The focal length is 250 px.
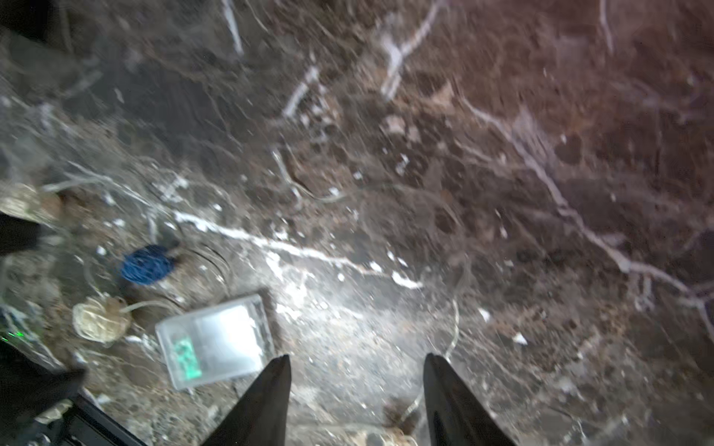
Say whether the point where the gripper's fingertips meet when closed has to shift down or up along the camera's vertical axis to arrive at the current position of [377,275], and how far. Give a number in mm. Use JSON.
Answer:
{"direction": "up", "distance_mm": 19}

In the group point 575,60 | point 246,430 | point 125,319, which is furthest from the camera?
point 125,319

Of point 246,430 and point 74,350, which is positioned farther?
point 74,350

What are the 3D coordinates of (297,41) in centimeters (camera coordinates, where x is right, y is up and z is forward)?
(-3.9, 12.4, 17.6)

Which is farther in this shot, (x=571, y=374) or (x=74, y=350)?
(x=74, y=350)

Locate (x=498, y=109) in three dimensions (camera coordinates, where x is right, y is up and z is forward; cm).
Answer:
(9.4, 7.2, 16.2)

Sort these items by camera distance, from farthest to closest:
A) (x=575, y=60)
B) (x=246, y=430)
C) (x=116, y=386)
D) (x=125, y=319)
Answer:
(x=116, y=386) > (x=125, y=319) > (x=575, y=60) > (x=246, y=430)

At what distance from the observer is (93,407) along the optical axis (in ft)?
0.769

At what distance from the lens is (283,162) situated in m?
0.185

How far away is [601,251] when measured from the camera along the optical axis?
16.0 centimetres

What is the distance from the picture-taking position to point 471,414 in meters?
0.066

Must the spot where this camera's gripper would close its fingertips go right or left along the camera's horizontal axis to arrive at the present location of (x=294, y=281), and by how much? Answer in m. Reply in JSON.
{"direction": "left", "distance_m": 0.046}

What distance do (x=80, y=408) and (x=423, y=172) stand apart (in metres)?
0.371

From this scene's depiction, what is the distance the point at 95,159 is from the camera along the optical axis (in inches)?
8.21

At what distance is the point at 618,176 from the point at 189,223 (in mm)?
303

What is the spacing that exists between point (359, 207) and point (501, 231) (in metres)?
0.097

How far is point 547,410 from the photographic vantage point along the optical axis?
0.173 m

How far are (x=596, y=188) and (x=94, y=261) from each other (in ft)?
1.276

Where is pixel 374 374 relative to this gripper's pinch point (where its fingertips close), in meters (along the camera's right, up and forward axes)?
(0.015, -0.052, 0.094)

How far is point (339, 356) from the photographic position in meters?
0.193

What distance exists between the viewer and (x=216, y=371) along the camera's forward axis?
209mm

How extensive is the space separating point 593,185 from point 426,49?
0.439 ft

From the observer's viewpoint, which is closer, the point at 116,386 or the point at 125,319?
the point at 125,319

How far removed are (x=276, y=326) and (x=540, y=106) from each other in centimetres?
23.5

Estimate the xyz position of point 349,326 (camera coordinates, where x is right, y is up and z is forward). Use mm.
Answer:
(-3, -69, 189)

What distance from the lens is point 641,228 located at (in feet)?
0.511

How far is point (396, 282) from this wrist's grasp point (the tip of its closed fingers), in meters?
0.092
